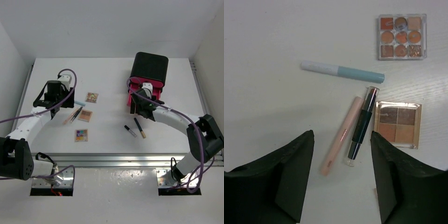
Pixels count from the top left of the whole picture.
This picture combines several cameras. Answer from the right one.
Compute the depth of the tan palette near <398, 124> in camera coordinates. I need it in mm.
274
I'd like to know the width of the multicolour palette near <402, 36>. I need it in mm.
72
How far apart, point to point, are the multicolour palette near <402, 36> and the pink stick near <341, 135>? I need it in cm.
17.4
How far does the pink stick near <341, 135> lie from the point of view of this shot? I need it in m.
0.276
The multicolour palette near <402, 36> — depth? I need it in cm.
27.3
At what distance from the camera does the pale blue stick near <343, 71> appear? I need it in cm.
27.1
